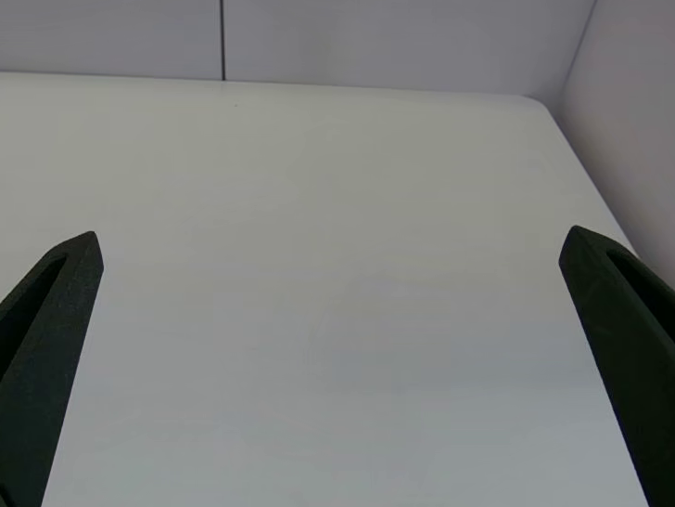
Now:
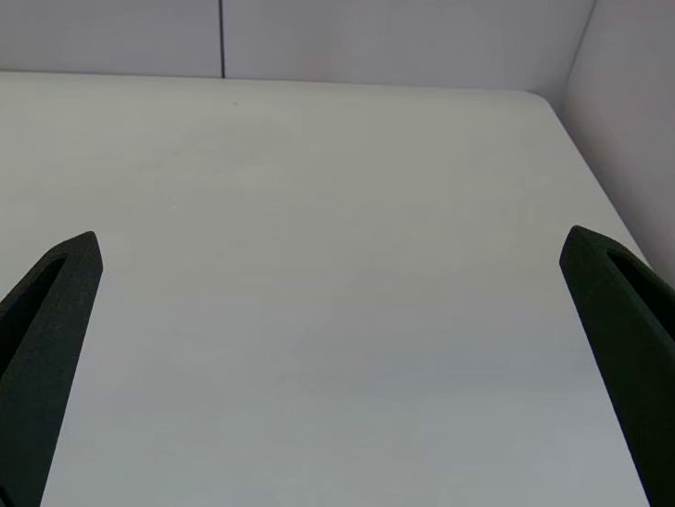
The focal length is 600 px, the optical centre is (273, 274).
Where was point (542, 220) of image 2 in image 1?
[539, 222]
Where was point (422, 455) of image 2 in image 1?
[420, 454]
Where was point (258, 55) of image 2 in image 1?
[258, 57]
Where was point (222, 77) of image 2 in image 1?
[222, 79]
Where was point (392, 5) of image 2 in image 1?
[392, 8]
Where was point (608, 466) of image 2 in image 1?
[605, 466]
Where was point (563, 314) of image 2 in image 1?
[560, 315]
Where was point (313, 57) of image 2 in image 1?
[313, 59]
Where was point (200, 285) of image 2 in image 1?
[200, 285]
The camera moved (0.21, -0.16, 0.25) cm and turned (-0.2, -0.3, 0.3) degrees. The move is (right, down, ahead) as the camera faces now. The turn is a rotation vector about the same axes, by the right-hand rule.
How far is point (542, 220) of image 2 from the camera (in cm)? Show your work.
Match in image 1: (539, 222)
Lens distortion: small
With the camera's turn undone = (539, 222) rotated by (0.2, 0.3, -0.3) degrees = (543, 218)
Shift in y = 218 − 220 = -2 px, too small to triangulate
Depth by eye ≈ 51.4 cm
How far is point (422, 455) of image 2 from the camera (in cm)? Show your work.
Match in image 1: (420, 454)
Lens distortion: small
With the camera's turn undone = (420, 454) rotated by (0.2, 0.3, -0.3) degrees = (424, 451)
Shift in y = 451 − 455 = -4 px, too small to triangulate
Depth by eye ≈ 33.8 cm
